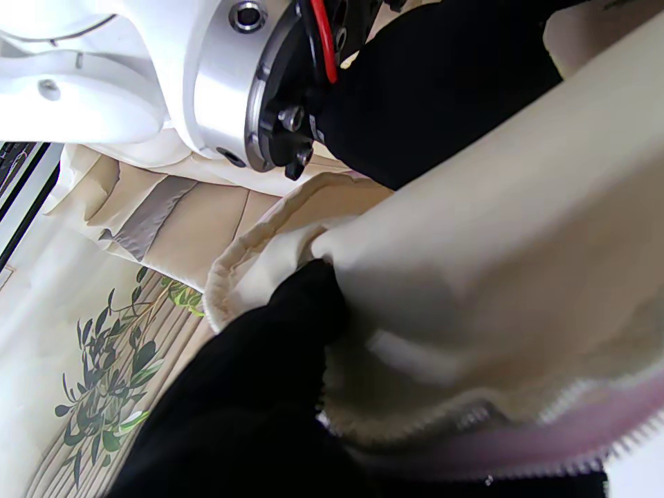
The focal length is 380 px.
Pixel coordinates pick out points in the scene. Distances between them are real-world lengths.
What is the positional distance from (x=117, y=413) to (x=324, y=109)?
624mm

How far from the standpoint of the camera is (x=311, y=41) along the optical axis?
0.502 ft

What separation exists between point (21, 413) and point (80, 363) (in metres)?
0.134

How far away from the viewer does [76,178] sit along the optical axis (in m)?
1.046

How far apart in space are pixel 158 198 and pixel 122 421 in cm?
47.1

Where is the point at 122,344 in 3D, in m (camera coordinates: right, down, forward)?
(-0.354, 0.161, 0.655)

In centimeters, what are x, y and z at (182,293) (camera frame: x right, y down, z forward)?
(-25.5, 7.7, 66.5)

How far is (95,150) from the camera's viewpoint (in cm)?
106.5

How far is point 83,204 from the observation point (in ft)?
3.260

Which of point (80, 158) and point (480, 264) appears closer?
point (480, 264)

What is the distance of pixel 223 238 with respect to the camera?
0.694 m

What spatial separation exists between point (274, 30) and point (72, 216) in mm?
975

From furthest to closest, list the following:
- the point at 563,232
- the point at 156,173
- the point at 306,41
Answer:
1. the point at 156,173
2. the point at 306,41
3. the point at 563,232

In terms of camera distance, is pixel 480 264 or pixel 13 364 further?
pixel 13 364

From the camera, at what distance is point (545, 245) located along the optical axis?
98mm

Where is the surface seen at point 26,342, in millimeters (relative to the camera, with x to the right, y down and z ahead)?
(-584, 180, 747)

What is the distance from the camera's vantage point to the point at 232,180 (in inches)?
30.07

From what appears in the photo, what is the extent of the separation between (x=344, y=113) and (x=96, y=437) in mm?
661

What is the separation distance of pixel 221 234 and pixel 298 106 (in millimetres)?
571

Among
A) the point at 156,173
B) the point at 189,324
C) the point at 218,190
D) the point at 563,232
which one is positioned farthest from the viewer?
the point at 156,173

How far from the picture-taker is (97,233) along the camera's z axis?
84.3 centimetres

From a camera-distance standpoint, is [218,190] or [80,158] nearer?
[218,190]

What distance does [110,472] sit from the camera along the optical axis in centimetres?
55.1
